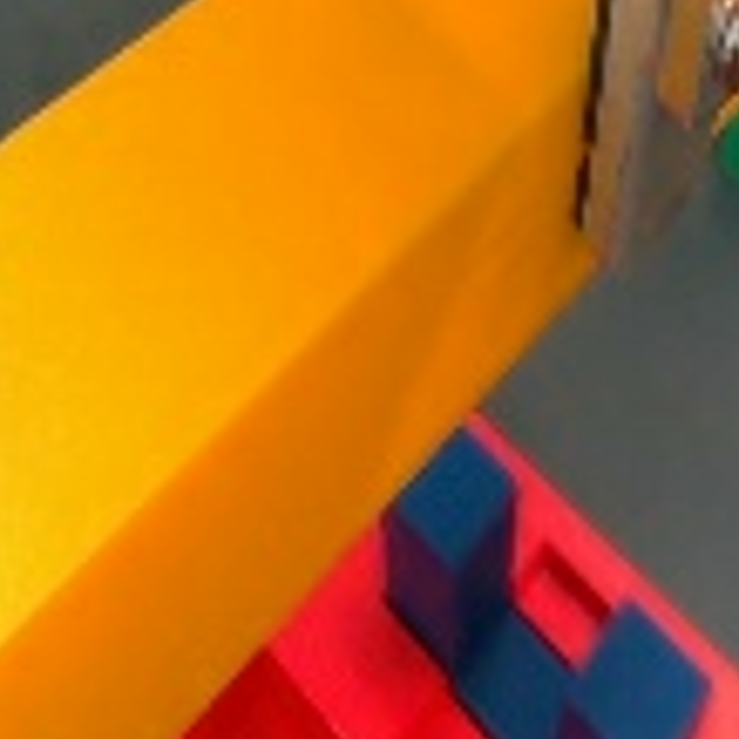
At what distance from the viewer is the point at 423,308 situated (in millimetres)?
132

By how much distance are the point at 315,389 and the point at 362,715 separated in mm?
237

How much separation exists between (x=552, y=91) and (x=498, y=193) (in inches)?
0.48

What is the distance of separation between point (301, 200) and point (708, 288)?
39.0cm

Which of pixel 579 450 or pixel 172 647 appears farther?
pixel 579 450

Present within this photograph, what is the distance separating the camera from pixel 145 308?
0.117 metres

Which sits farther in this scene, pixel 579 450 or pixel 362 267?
pixel 579 450

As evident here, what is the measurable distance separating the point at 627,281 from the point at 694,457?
0.247ft

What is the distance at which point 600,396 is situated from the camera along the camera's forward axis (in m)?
0.456

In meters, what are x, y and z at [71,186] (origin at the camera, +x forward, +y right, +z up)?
(0.124, -0.034, 0.016)

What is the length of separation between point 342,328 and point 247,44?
0.034 metres

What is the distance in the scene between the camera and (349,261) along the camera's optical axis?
0.121 meters

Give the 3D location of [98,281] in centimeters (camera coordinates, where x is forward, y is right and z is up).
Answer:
(11.8, -2.9, 0.7)

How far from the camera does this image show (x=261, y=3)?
13.8cm

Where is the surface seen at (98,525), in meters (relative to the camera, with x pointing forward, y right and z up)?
(0.105, -0.026, -0.011)

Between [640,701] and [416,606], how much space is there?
82 millimetres

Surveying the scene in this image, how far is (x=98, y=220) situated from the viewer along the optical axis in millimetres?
122

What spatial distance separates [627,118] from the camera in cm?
13.0

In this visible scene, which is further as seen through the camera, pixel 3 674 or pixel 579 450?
pixel 579 450

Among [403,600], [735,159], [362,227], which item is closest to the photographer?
[362,227]

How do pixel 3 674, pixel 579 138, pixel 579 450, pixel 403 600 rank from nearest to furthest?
pixel 3 674
pixel 579 138
pixel 403 600
pixel 579 450

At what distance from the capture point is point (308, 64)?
13.4cm

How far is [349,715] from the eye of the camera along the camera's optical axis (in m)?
0.344
